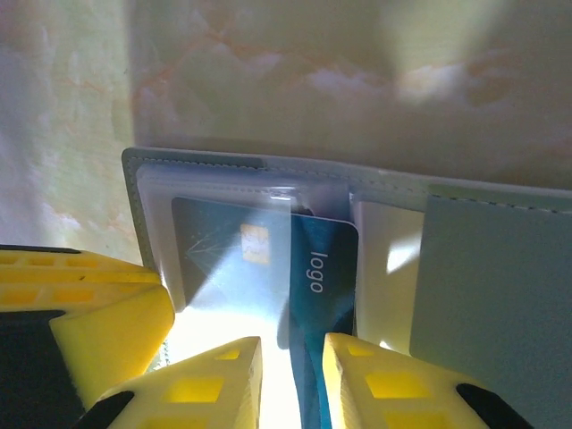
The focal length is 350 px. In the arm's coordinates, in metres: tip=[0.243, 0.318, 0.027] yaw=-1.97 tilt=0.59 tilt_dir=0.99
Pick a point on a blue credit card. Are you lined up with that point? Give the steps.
Blue credit card: at (321, 267)
Where the gripper would land: (301, 343)
Error right in the image ≈ 0.006 m
Error up in the image ≈ 0.024 m
Image right, in the arm's axes = (cos(yaw), sin(yaw)) = (cos(-1.97), sin(-1.97)) = (-0.389, -0.921)
Image up, in the arm's axes = (-sin(yaw), cos(yaw)) = (0.921, -0.389)
Move = error right × image right + error up × image up = 0.006 × (-0.389, -0.921) + 0.024 × (0.921, -0.389) = (0.020, -0.015) m
New position = tip + move = (0.243, 0.318) + (0.020, -0.015) = (0.263, 0.303) m
Distance to move = √(0.020² + (-0.015)²) = 0.025 m
Lined up (within 0.02 m)? 0.025 ≥ 0.02, so no
